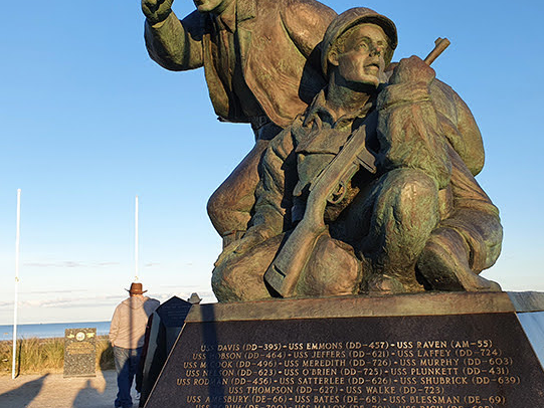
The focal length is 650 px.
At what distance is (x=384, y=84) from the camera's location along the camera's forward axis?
370 centimetres

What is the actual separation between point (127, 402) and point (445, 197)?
6.11 meters

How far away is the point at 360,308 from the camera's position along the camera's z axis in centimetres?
298

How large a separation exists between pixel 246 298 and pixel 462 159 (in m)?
1.70

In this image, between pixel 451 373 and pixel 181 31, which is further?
pixel 181 31

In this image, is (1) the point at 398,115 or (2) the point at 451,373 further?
(1) the point at 398,115

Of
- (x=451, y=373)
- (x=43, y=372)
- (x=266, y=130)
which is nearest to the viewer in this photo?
(x=451, y=373)

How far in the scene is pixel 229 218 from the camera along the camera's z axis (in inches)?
170

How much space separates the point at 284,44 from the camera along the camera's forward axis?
4.43 m

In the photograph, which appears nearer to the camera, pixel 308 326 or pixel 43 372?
pixel 308 326

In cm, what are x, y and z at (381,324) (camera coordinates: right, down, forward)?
(50, 54, 291)

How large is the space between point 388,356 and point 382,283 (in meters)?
0.52

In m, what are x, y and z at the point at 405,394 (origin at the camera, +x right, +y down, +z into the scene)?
(0.55, 0.78, 2.63)

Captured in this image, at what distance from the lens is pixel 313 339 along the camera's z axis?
2.98 m

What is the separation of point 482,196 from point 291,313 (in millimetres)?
1467

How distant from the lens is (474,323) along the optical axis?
9.07 ft

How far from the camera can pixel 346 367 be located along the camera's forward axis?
2.80m

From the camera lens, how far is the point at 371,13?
3.83 m

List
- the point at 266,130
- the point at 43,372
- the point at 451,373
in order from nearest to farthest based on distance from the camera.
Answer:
1. the point at 451,373
2. the point at 266,130
3. the point at 43,372

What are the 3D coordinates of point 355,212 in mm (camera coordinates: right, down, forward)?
(457, 46, 3526)

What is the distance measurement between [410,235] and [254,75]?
1876mm

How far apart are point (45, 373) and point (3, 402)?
15.6 ft

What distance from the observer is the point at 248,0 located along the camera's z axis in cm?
444
